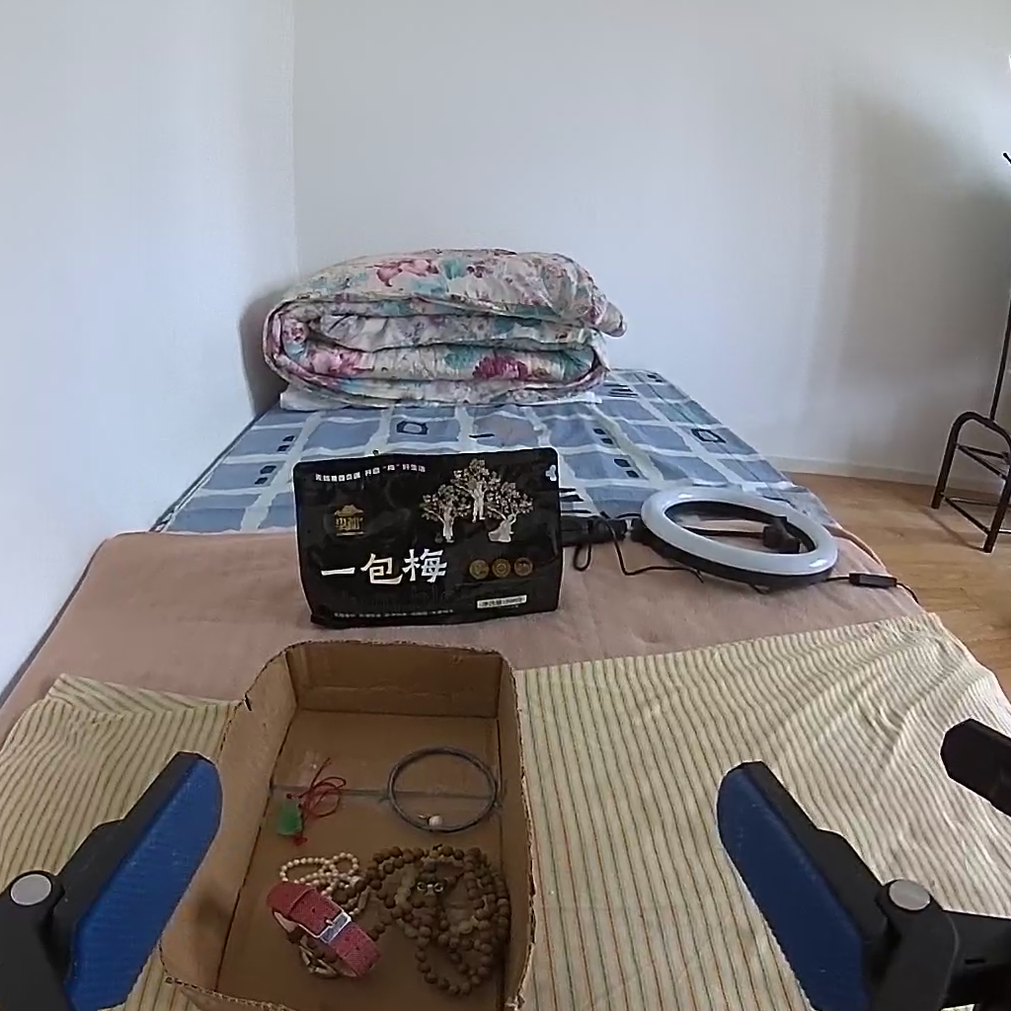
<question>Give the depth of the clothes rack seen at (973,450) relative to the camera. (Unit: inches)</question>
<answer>58 in</answer>
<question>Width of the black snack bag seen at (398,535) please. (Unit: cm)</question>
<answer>15 cm</answer>
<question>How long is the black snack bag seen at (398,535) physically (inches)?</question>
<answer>9 in</answer>
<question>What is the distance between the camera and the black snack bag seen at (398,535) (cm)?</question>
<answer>53 cm</answer>
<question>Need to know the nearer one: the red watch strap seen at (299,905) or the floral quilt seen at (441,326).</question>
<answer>the red watch strap</answer>
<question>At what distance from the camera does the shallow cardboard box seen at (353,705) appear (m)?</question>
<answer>0.44 m</answer>
